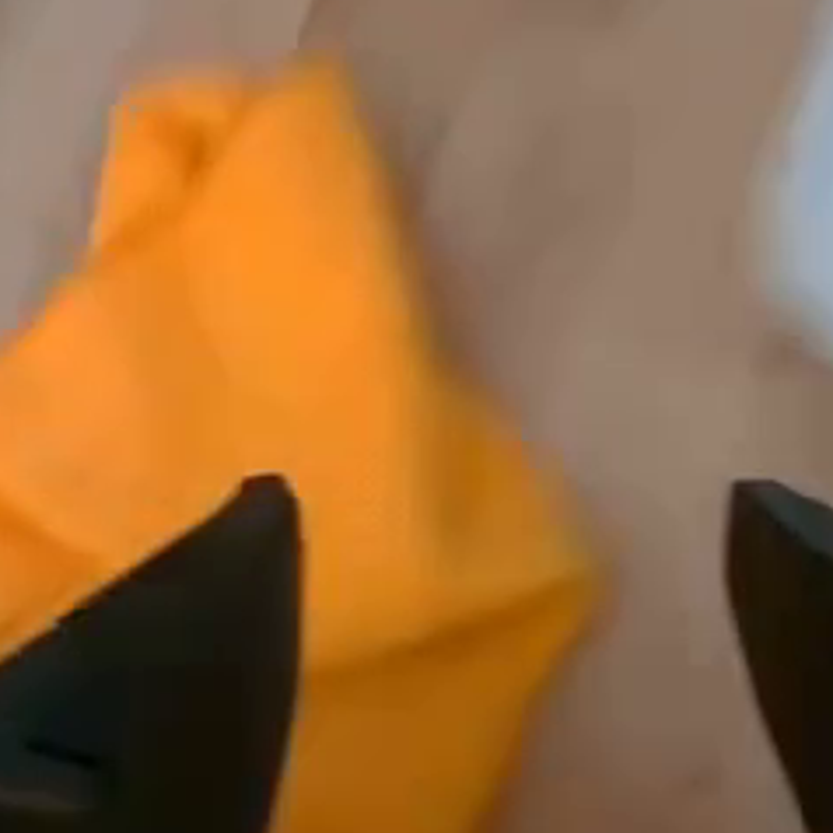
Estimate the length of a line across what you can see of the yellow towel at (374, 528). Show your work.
Physical span ≈ 13.8 cm
Endpoints: (28, 326), (569, 642)
Span in the image = √((569 − 28)² + (642 − 326)²) = 627 px
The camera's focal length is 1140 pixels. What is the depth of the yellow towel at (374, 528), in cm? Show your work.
Depth = focal length × physical span / span in the image = 1140 × 13.8 / 627 = 25.1 cm
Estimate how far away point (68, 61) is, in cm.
31.7
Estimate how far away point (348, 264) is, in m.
0.25
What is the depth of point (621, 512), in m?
0.25
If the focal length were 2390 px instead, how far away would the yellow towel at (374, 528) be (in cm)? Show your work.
Depth = focal length × physical span / span in the image = 2390 × 13.8 / 627 = 52.6 cm
